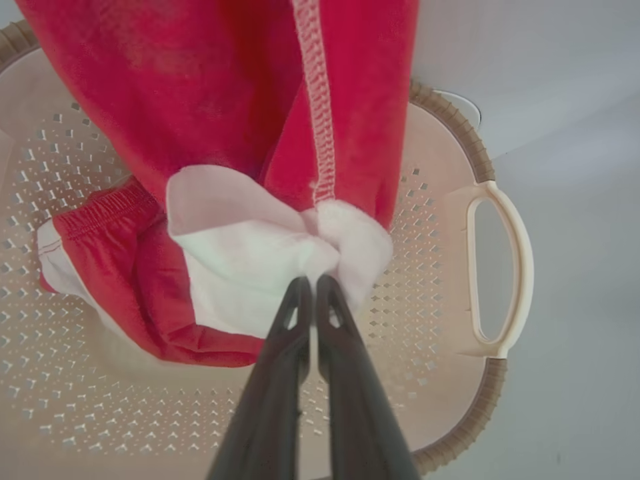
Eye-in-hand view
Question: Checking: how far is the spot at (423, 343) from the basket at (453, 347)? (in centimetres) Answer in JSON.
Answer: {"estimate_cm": 1.9}

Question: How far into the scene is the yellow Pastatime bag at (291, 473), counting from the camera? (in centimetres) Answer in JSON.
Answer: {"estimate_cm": null}

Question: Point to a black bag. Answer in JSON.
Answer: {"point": null}

